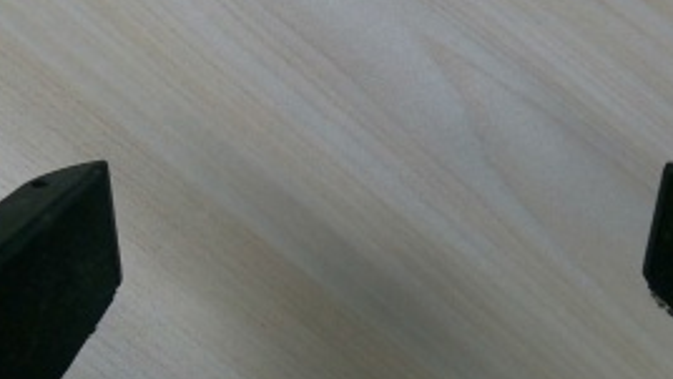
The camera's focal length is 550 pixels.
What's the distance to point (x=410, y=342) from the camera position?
140 mm
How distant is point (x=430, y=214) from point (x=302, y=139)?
38 mm
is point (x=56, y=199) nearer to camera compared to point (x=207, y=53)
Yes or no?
yes
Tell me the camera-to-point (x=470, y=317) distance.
141 mm
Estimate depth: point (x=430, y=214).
142 mm
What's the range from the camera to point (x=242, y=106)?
140 mm
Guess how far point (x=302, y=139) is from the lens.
141 mm
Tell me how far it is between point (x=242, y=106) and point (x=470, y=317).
79 mm
